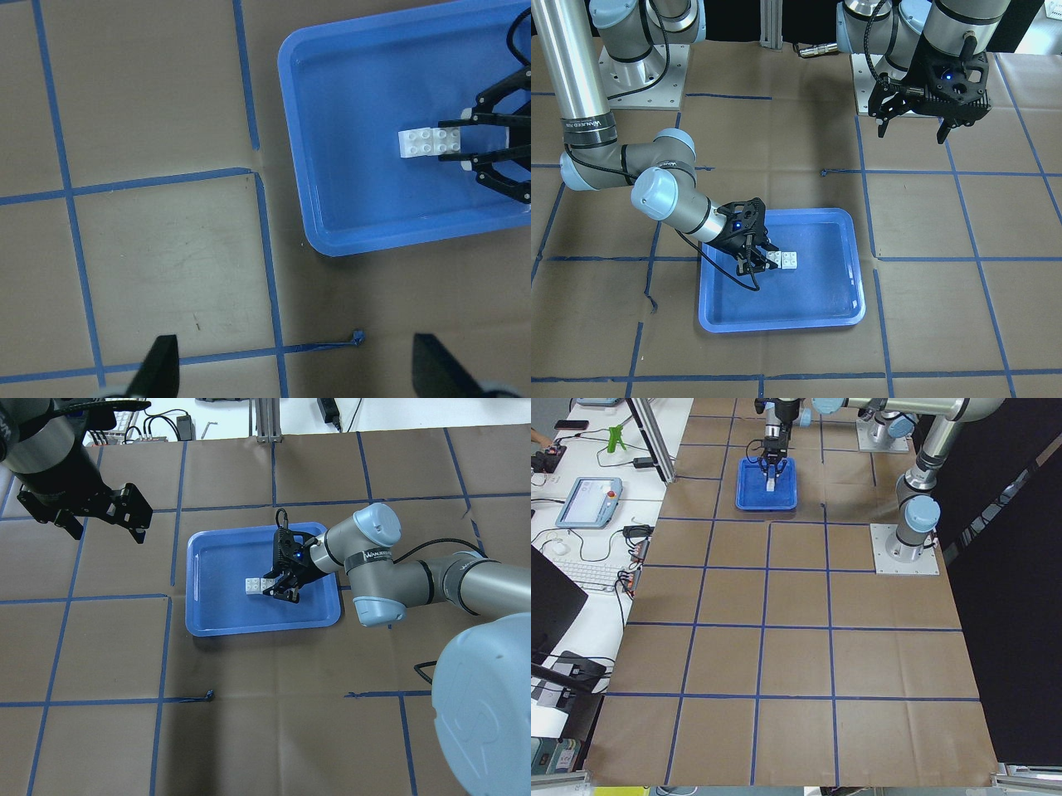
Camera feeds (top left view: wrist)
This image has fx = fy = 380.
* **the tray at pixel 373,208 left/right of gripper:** right
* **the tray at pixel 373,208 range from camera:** 48.1 cm
